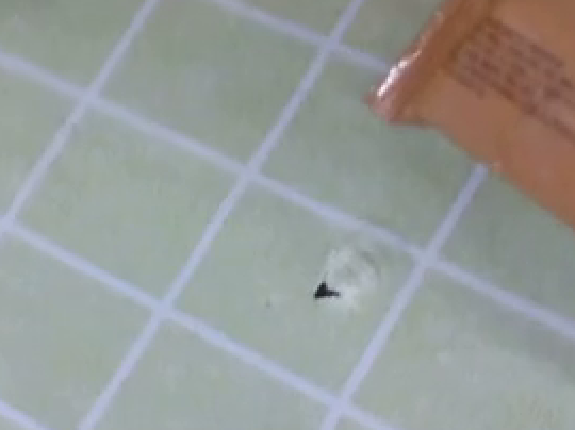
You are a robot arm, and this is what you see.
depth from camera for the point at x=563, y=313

29.1 centimetres

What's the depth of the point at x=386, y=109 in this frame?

31.4 centimetres

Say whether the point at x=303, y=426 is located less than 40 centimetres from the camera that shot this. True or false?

True

